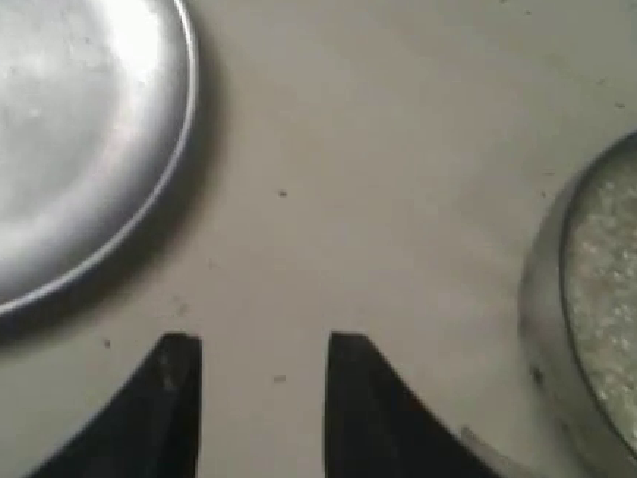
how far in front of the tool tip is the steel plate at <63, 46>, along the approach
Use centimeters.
19.0
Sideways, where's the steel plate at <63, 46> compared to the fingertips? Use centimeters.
left 8.0
